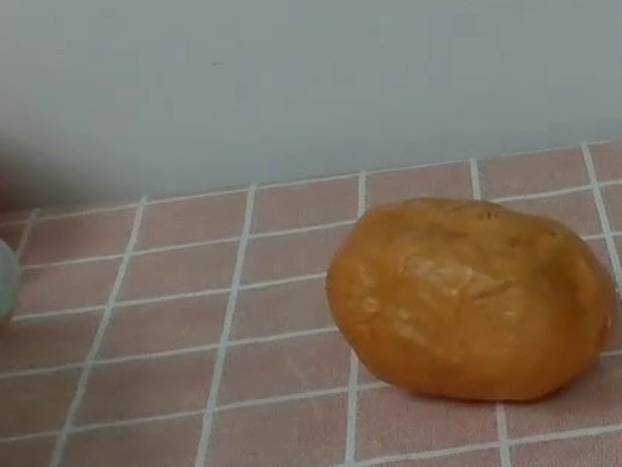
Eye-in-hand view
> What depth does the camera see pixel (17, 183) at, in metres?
It's about 0.626 metres away.
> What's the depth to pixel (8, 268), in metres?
0.404 metres from the camera.
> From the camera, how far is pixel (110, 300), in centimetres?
Maybe 53.2 centimetres.
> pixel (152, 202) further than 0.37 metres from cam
Yes
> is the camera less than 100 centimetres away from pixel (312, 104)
Yes
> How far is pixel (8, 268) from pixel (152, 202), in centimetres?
It's about 20.2 centimetres.
